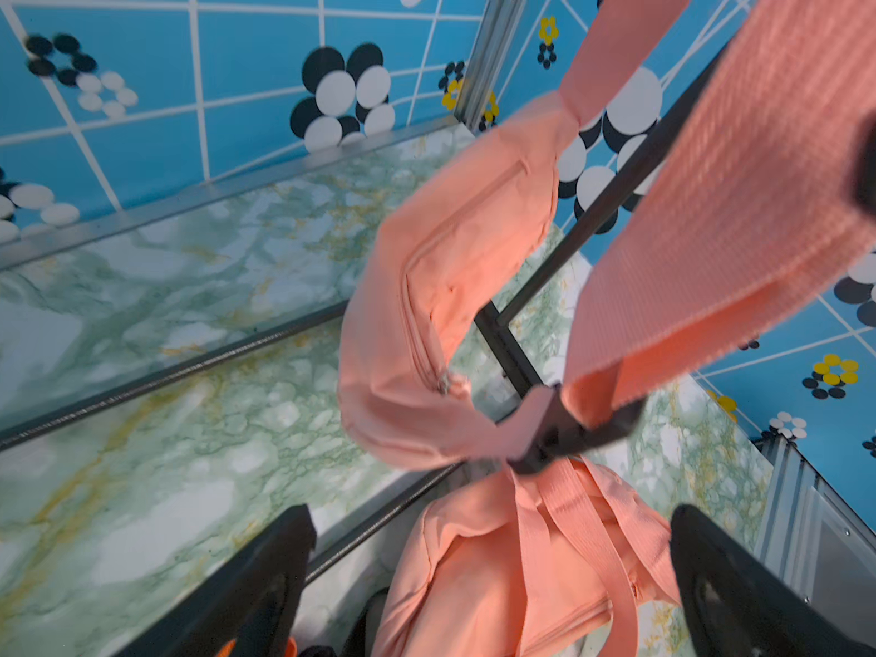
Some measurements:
### Which is more near to the fingers, the strap at <568, 504> or the zipper at <431, 369>?
The zipper is nearest.

